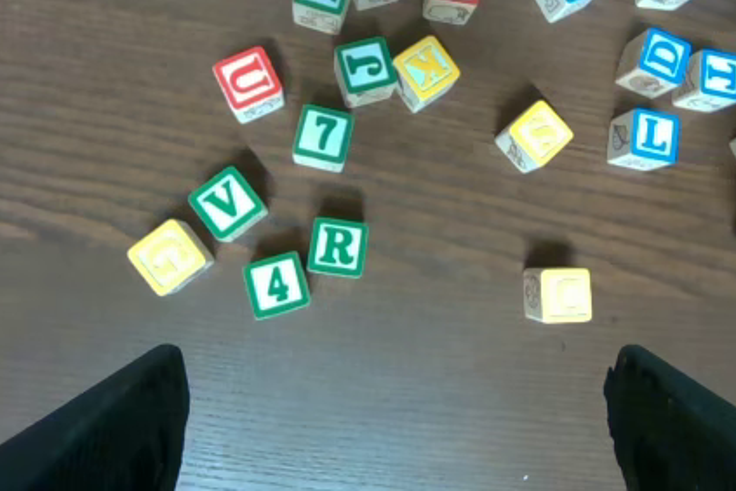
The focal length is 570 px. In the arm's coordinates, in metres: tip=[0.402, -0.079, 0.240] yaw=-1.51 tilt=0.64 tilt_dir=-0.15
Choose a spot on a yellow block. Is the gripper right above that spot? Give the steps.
Yellow block: at (538, 131)
Spot straight below the gripper: (326, 305)
Gap right in the image ≈ 0.120 m
Gap up in the image ≈ 0.102 m
Image right, in the arm's axes = (cos(yaw), sin(yaw)) = (cos(-1.51), sin(-1.51)) = (0.061, -0.998)
Image up, in the arm's axes = (-sin(yaw), cos(yaw)) = (0.998, 0.061)
Move = gap right × image right + gap up × image up = 0.120 × (0.061, -0.998) + 0.102 × (0.998, 0.061) = (0.109, -0.114) m
Target = tip + move = (0.402, -0.079) + (0.109, -0.114) = (0.511, -0.193) m
Length of the move = √(0.109² + (-0.114)²) = 0.158 m
Lined up (within 0.02 m)? 0.158 ≥ 0.02, so no
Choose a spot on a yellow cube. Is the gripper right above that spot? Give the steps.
Yellow cube: at (557, 288)
Spot straight below the gripper: (326, 305)
Gap right in the image ≈ 0.130 m
Gap up in the image ≈ 0.011 m
Image right, in the arm's axes = (cos(yaw), sin(yaw)) = (cos(-1.51), sin(-1.51)) = (0.061, -0.998)
Image up, in the arm's axes = (-sin(yaw), cos(yaw)) = (0.998, 0.061)
Move = gap right × image right + gap up × image up = 0.130 × (0.061, -0.998) + 0.011 × (0.998, 0.061) = (0.019, -0.129) m
Target = tip + move = (0.402, -0.079) + (0.019, -0.129) = (0.421, -0.208) m
Length of the move = √(0.019² + (-0.129)²) = 0.130 m
Lined up (within 0.02 m)? 0.130 ≥ 0.02, so no
